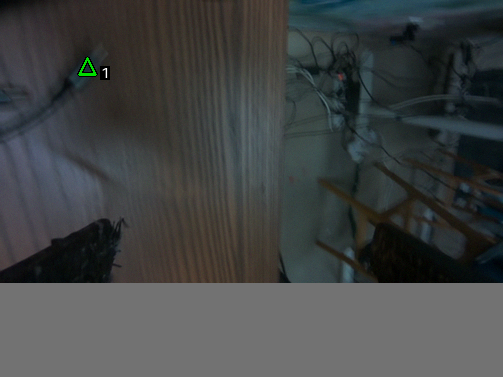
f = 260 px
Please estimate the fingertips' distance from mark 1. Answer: 14.1cm.
